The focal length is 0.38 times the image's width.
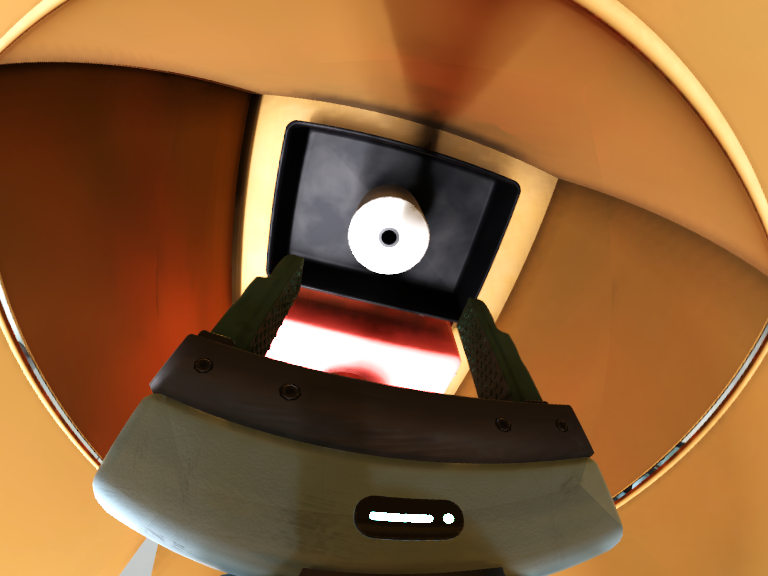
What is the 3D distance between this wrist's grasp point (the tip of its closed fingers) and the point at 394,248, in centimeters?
9.7

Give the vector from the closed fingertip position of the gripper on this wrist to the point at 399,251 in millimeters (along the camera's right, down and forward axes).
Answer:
(13, -34, 91)

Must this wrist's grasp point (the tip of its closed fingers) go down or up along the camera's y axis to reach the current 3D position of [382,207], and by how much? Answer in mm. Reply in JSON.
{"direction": "up", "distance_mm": 67}

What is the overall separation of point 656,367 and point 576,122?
0.17 metres

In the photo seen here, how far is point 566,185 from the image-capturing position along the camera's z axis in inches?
10.47

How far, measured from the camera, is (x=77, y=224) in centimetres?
9.3

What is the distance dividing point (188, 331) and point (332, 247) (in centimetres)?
18.8

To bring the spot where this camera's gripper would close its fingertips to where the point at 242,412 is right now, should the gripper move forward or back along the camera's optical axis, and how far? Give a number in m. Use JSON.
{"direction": "back", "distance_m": 0.105}

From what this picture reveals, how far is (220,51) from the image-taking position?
83 mm

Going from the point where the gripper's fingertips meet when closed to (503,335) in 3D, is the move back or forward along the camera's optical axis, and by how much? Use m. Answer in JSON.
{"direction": "back", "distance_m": 0.029}

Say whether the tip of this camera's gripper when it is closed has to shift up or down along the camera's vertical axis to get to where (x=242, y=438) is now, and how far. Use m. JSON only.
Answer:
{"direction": "down", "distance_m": 0.024}

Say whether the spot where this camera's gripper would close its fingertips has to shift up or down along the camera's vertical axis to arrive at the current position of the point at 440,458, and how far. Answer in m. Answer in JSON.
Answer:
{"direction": "down", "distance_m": 0.031}

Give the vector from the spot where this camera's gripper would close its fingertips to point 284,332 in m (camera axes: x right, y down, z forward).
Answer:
(-0.102, 0.042, 0.128)

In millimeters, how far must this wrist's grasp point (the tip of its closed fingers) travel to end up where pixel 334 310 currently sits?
171

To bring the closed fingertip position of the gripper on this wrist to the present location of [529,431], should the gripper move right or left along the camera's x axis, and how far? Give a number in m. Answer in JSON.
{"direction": "right", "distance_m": 0.036}

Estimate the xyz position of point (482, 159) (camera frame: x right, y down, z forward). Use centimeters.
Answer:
(10.6, -13.9, 28.0)

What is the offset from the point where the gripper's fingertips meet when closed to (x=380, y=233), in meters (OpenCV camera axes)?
(-0.003, -0.048, 0.083)

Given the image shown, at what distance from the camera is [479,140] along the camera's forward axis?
0.804 feet

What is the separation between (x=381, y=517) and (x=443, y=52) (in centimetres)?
10.8

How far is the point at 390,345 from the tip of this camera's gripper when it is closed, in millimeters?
147
